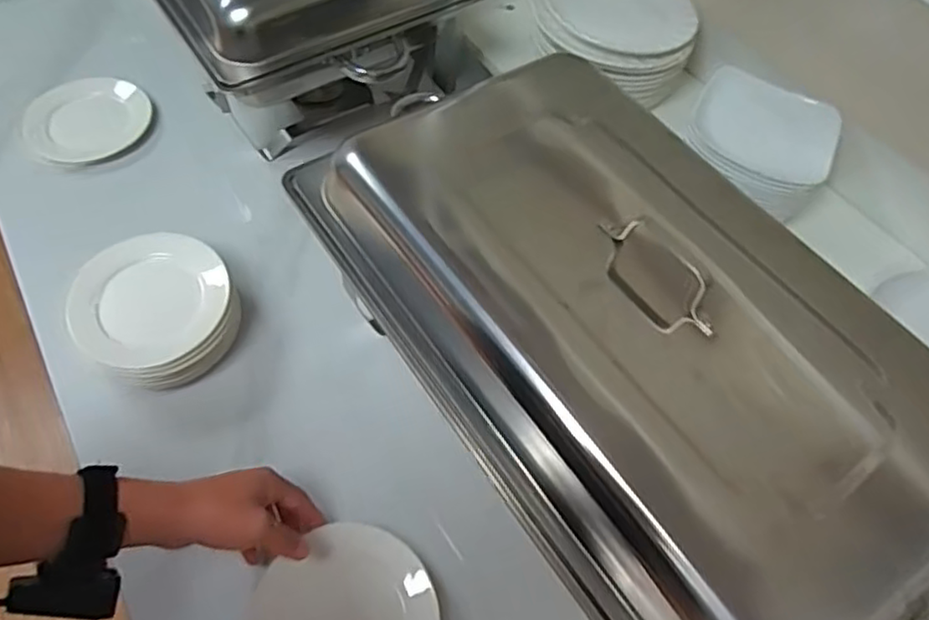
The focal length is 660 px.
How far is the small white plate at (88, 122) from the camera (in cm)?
90.4
